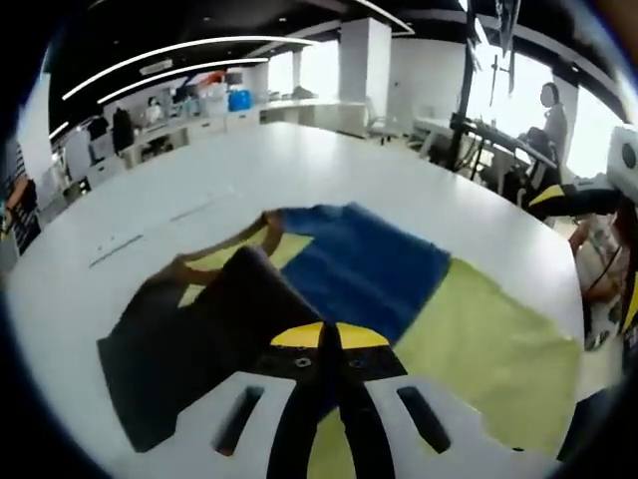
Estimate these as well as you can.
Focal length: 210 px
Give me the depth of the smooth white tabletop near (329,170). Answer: Around 39.3 cm.
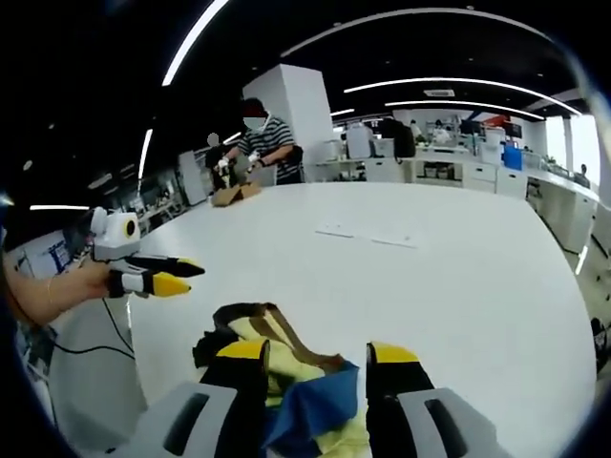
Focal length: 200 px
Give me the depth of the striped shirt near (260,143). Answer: Around 140.4 cm.
